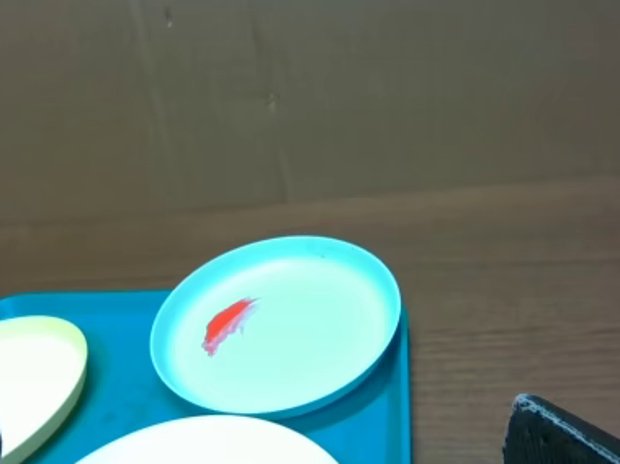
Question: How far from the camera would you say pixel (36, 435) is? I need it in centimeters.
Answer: approx. 32.5 cm

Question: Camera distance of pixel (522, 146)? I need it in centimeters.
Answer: approx. 60.1 cm

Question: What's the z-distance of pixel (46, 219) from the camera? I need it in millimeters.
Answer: approx. 741 mm

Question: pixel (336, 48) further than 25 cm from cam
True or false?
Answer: true

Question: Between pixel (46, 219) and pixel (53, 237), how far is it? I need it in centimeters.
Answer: approx. 8.0 cm

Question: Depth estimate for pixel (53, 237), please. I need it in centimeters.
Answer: approx. 67.8 cm

